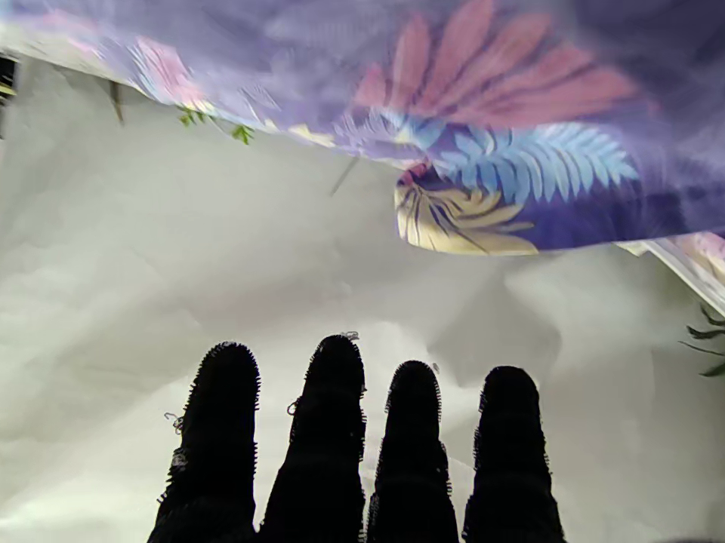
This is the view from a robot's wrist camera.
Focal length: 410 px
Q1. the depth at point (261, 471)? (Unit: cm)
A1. 70 centimeters

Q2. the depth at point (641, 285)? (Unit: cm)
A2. 83 centimeters

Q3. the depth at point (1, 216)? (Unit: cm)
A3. 57 centimeters

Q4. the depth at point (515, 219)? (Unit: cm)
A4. 22 centimeters

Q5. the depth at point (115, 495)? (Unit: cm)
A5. 66 centimeters

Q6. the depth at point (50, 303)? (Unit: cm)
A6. 60 centimeters

